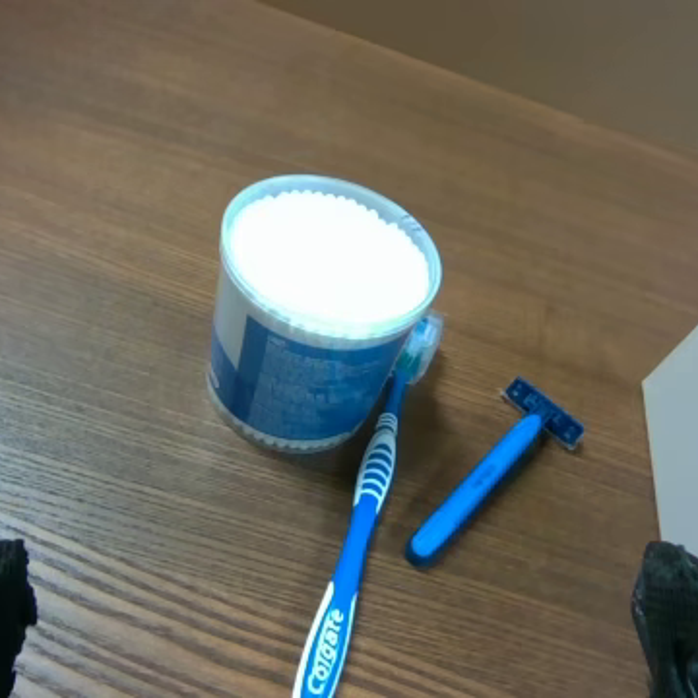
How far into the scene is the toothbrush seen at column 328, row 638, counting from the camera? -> 21.4 cm.
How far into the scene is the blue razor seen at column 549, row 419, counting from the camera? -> 29.9 cm.
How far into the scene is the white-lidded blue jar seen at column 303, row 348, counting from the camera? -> 21.3 cm.
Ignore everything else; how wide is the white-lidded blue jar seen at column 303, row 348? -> 7.0 cm.
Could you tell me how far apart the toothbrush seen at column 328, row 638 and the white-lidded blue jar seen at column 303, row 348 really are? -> 9.9 cm.
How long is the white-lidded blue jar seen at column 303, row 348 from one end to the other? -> 10.9 cm.
